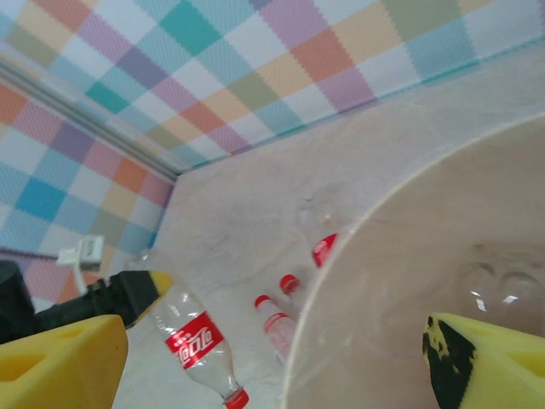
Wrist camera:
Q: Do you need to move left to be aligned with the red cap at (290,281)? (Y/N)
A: N
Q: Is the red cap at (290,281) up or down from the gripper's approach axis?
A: down
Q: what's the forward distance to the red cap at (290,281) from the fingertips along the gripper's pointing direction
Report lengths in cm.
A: approximately 35.4 centimetres
